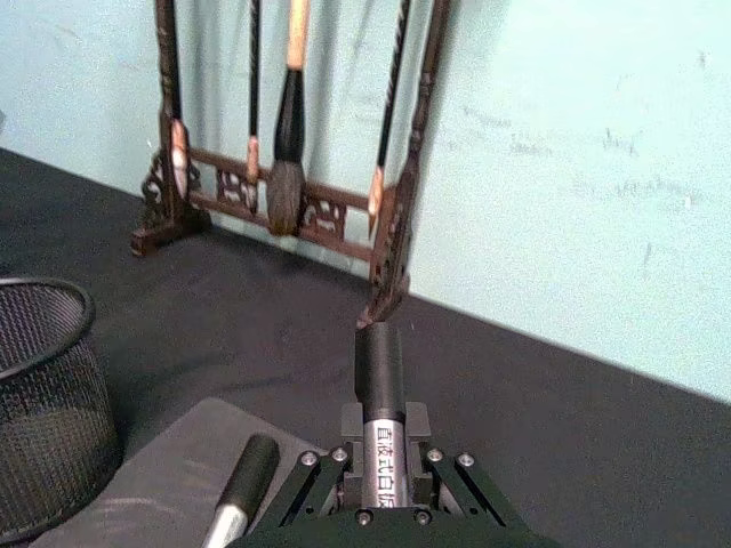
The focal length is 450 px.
The vector from the spot at (616, 492) to the round-barrelled held marker seen at (384, 367) has a length of 21.0 cm.
The distance from the spot at (537, 308) to the spot at (591, 272) is 5.6 cm.
Weighing the round-barrelled held marker seen at (384, 367) against the spot at (351, 102) for camera distance, the nearer is the round-barrelled held marker seen at (384, 367).
The actual distance between the spot at (351, 102) and the spot at (540, 203) is close to 19.0 cm.
The scene depth at the spot at (540, 203) is 36.8 cm.
Seen from the camera, the spot at (616, 492) lies at a depth of 27.3 cm.
In camera coordinates, the spot at (543, 359) has a depth of 38.3 cm.
Seen from the camera, the spot at (537, 308) lies at a depth of 40.3 cm.
